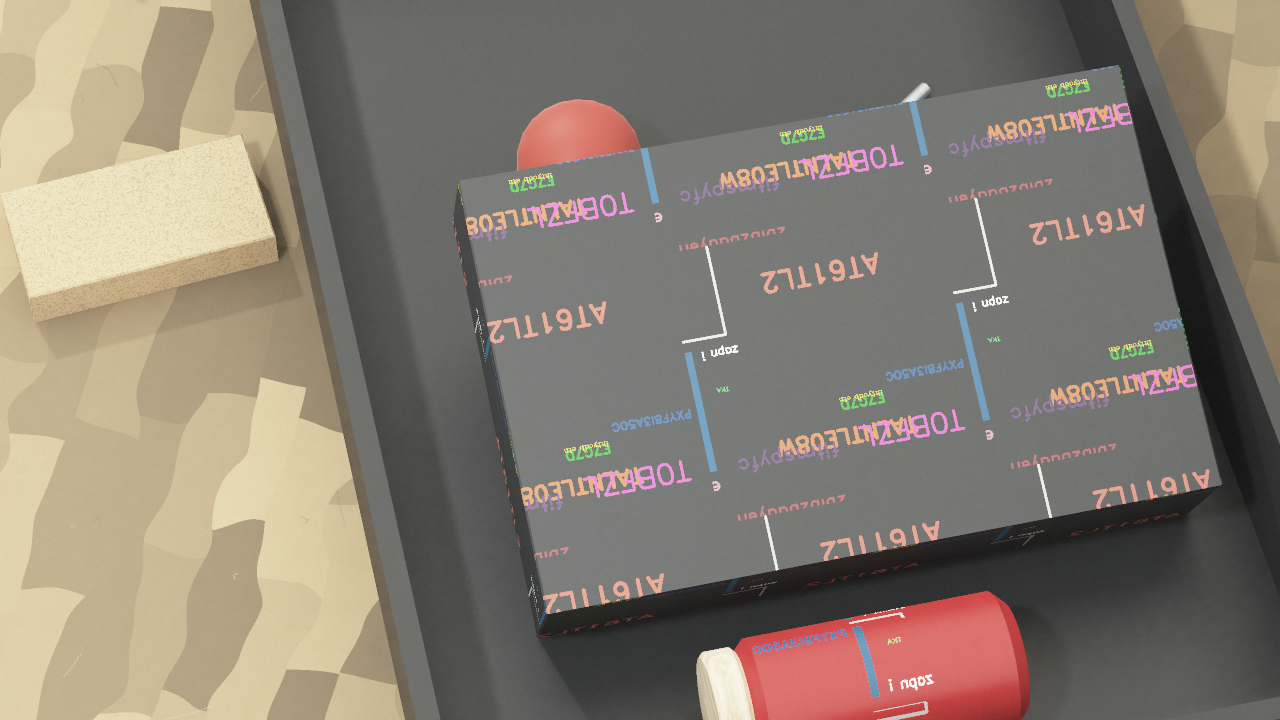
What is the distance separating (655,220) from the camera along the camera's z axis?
1.62 meters

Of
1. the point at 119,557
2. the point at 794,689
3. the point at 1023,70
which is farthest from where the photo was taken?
the point at 1023,70

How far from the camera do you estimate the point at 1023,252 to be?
1628mm

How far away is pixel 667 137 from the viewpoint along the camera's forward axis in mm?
1785

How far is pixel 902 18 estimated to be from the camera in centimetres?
182.7

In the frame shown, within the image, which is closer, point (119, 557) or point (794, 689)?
point (794, 689)

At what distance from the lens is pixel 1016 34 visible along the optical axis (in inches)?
71.76

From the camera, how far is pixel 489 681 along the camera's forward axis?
1.62m

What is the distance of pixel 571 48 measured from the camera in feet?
5.95

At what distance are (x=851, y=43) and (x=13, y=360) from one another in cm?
43.5

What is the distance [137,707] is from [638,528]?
23.4 centimetres

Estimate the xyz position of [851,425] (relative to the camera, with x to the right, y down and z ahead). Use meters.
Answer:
(0.091, 0.028, 1.603)

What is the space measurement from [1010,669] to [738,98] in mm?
363

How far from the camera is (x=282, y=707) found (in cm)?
161.7

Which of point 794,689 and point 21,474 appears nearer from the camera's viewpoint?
point 794,689

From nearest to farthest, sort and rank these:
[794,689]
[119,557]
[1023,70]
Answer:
[794,689]
[119,557]
[1023,70]

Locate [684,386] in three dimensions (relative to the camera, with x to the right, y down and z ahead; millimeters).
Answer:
(19, 11, 1601)

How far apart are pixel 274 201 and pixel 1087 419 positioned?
0.41 m

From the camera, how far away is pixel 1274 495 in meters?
1.63

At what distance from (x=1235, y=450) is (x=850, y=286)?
0.20 meters

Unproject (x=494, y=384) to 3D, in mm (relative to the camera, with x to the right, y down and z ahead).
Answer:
(-63, 11, 1616)

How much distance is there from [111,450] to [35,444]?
35 mm
